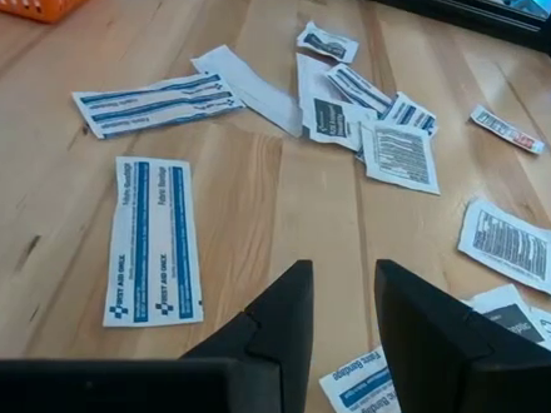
Q1. how wide would u say the blue-striped white packet at <154, 280> is
Answer in mm.
A1. Looks like 34 millimetres.

Q2. Pick the nearer of the blue-striped white packet at <154, 280> and the blue-striped bandage packet at <358, 89>.
A2. That's the blue-striped white packet.

Q3. Determine the distance from the blue-striped white packet at <154, 280> to the blue-striped bandage packet at <358, 89>. Answer in mm.
A3. It's about 205 millimetres.

